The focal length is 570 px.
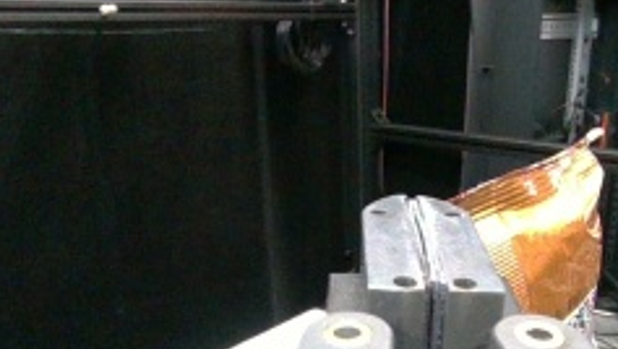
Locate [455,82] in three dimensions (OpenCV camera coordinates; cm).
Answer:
(34.6, -21.7, 133.2)

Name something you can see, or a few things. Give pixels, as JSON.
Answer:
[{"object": "packet", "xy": [541, 235]}]

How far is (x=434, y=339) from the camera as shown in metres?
0.080

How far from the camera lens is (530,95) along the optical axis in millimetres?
1414

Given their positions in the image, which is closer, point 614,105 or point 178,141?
point 178,141

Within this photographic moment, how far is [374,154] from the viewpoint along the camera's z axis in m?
1.493

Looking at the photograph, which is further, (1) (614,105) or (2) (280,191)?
(1) (614,105)

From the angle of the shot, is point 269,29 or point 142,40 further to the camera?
point 269,29

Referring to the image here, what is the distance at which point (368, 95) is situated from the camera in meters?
1.437

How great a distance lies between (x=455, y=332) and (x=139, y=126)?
3.957 ft

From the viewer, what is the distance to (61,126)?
1.136 m

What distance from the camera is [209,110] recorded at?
4.303ft

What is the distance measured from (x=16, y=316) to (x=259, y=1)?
0.811 meters

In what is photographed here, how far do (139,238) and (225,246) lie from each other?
21.2 cm

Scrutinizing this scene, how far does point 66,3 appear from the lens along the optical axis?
1.055 metres

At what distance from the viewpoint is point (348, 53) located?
1433 mm

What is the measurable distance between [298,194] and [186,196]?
31.1 centimetres

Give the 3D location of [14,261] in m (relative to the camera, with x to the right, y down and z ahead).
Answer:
(-0.556, 0.168, 1.117)
